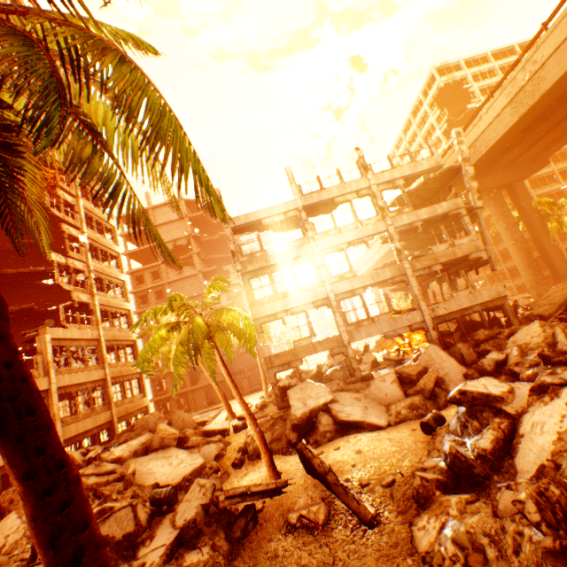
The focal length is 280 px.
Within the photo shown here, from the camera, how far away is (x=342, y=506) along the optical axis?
7.63m

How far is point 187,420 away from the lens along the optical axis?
19.7 metres

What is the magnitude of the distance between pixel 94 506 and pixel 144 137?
38.2 feet

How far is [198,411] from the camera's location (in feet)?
124

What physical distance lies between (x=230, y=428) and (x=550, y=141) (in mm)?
39427

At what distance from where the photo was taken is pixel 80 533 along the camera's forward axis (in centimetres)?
208

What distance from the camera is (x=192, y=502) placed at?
8930 mm

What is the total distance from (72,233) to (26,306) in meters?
6.31

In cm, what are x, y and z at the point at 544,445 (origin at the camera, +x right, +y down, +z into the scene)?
(547, 339, 594)

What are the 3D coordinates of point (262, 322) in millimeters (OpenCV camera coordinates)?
(-1271, 2408, 17312)

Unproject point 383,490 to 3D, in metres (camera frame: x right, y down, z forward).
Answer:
(2.79, 5.79, 7.93)

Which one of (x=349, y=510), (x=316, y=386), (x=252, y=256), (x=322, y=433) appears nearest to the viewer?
(x=349, y=510)

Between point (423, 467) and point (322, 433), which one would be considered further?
point (322, 433)

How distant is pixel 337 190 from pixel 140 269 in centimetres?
3427

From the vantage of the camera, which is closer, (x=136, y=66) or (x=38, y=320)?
(x=136, y=66)

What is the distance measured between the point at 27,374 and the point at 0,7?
4764 millimetres

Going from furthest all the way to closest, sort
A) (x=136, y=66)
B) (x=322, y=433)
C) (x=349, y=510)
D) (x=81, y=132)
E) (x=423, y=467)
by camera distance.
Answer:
(x=322, y=433)
(x=423, y=467)
(x=349, y=510)
(x=81, y=132)
(x=136, y=66)

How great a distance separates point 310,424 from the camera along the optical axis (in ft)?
43.0

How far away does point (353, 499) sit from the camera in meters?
7.50

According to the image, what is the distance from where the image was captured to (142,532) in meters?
8.65

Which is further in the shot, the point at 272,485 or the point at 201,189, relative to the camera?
the point at 272,485

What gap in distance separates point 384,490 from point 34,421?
883 centimetres

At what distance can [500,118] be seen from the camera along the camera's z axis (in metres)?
23.5
